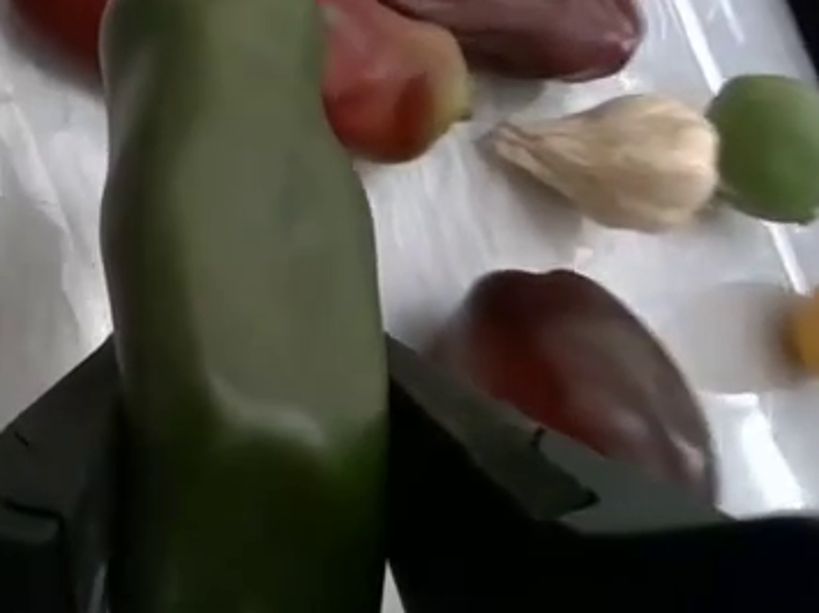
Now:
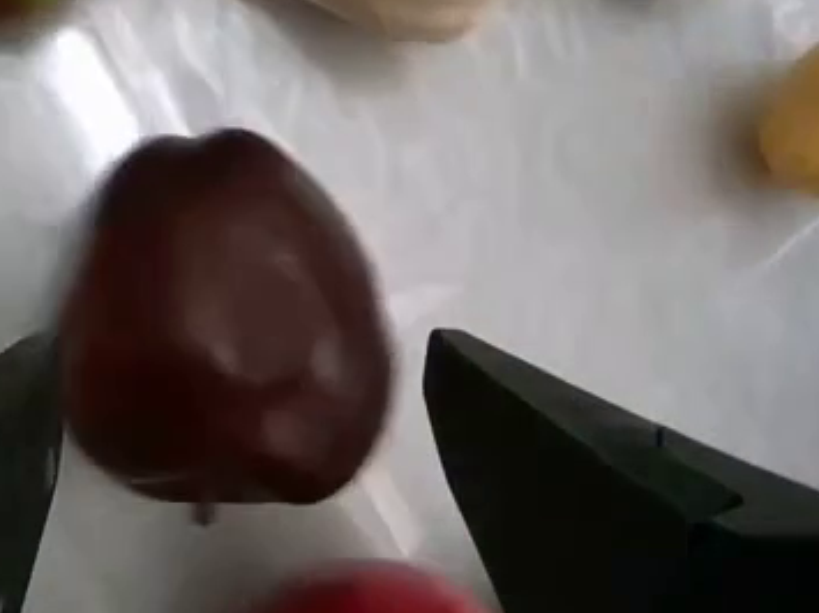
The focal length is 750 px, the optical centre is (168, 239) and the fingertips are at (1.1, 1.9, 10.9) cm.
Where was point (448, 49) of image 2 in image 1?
[633, 235]
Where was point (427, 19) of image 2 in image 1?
[657, 215]
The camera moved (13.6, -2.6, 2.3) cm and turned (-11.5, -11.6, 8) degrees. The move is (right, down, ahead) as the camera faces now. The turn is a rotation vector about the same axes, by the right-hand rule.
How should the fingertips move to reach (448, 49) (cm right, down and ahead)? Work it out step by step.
Same point in image 1: (633, 235)
Lens distortion: small
Corrected for the turn = (633, 235) rotated by (11.5, 11.6, -8) degrees = (881, -23)
Parallax in x = 881 - 448 = 433 px
Pixels from centre = 881 - 168 = 713 px
Depth = (focal length · move right - pixels from centre · move ahead) / parallax = (750 · 13.6 - 713 · 2.3) / 433 = (10200 - 1639.9) / 433 = 8560.1 / 433 = 19.8 cm
Right of the camera = (x - centre x) · depth / focal length = (448 - 168) · 19.8 / 750 = 7.4 cm
Down from the camera = (y - centre y) · depth / focal length = (49 - 239) · 19.8 / 750 = -5.0 cm
From the fingertips = (right, down, depth) - fingertips = (7.4, -5.0, 19.8) - (1.1, 1.9, 10.9) = (6.3, -6.9, 8.9) cm
Would closing now pinch that exact spot? no
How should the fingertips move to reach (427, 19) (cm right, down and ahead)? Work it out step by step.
Same point in image 1: (657, 215)
Lens distortion: small
Corrected for the turn = (657, 215) rotated by (11.5, 11.6, -8) degrees = (916, -54)
Parallax in x = 916 - 427 = 489 px
Pixels from centre = 916 - 168 = 748 px
Depth = (focal length · move right - pixels from centre · move ahead) / parallax = (750 · 13.6 - 748 · 2.3) / 489 = (10200 - 1720.4) / 489 = 8479.6 / 489 = 17.3 cm
Right of the camera = (x - centre x) · depth / focal length = (427 - 168) · 17.3 / 750 = 6.0 cm
Down from the camera = (y - centre y) · depth / focal length = (19 - 239) · 17.3 / 750 = -5.1 cm
From the fingertips = (right, down, depth) - fingertips = (6.0, -5.1, 17.3) - (1.1, 1.9, 10.9) = (4.9, -7.0, 6.4) cm
Would closing now pinch that exact spot? no
